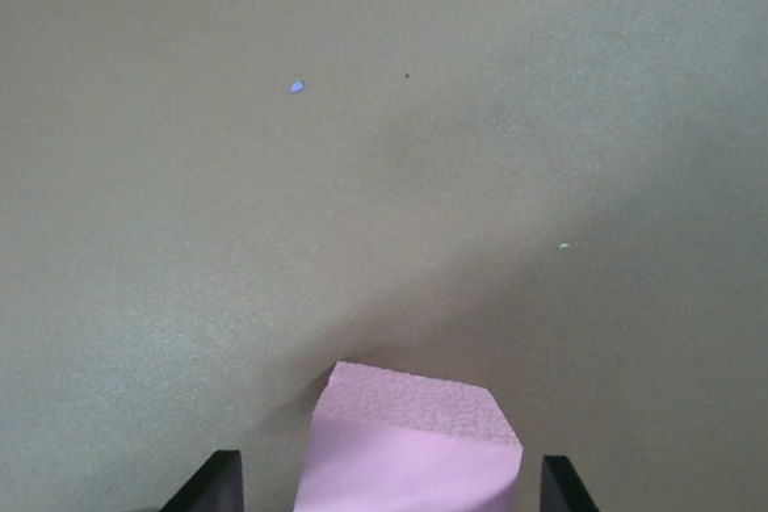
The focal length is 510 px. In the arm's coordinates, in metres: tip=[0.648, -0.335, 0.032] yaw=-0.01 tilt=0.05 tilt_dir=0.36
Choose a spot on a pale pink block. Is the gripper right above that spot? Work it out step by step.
Pale pink block: at (401, 487)
Spot straight below the gripper: (392, 481)
Error right in the picture ≈ 0.003 m
Error up in the picture ≈ 0.011 m
Picture right, in the arm's axes = (cos(yaw), sin(yaw)) = (cos(-0.01), sin(-0.01)) = (1.000, -0.010)
Picture up, in the arm's axes = (-sin(yaw), cos(yaw)) = (0.010, 1.000)
Move = error right × picture right + error up × picture up = 0.003 × (1.000, -0.010) + 0.011 × (0.010, 1.000) = (0.003, 0.011) m
Target = tip + move = (0.648, -0.335) + (0.003, 0.011) = (0.651, -0.324) m
Length of the move = √(0.003² + 0.011²) = 0.011 m
Lined up (within 0.02 m)? 0.011 < 0.02, so yes
